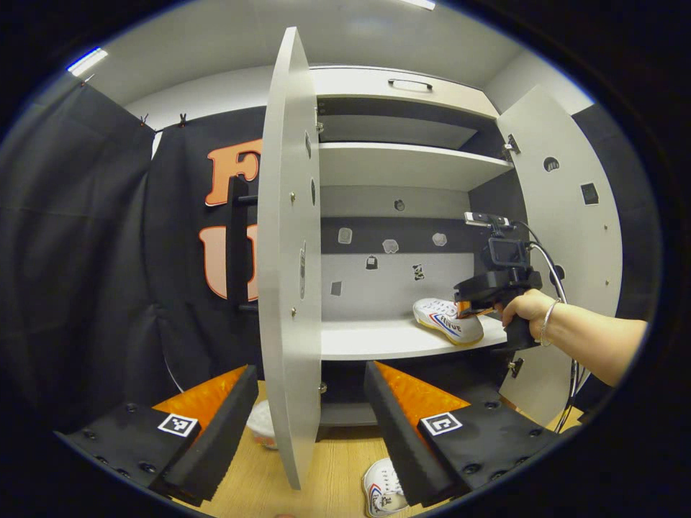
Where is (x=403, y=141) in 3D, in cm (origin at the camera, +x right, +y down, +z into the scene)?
(21.6, -45.8, 68.5)

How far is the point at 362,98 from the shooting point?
452mm

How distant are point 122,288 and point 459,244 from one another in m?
1.229

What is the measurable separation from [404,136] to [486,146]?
277mm

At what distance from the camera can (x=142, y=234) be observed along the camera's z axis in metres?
0.730

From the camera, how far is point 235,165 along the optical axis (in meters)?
0.815

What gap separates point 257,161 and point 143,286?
2.576ft

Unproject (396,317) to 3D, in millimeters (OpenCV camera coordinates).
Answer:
(153, 193, 644)

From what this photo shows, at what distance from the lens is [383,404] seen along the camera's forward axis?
99 mm

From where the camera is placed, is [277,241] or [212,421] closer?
[212,421]

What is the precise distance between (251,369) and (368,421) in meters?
0.398

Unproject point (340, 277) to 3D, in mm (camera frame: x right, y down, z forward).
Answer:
(-15, 60, 657)

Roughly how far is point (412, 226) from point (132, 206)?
114.3 centimetres

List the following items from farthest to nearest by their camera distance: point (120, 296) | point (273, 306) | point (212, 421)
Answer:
1. point (120, 296)
2. point (273, 306)
3. point (212, 421)

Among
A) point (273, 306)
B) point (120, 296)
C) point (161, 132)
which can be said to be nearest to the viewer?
point (273, 306)

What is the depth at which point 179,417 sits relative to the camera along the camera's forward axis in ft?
0.189

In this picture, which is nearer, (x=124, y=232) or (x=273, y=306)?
(x=273, y=306)

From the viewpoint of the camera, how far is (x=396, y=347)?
1.304 ft

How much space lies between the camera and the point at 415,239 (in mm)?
665

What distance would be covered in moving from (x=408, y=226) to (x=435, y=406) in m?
0.631

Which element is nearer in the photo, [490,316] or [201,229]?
[490,316]

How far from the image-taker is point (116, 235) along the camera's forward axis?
1.878 feet

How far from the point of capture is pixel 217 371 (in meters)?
0.769
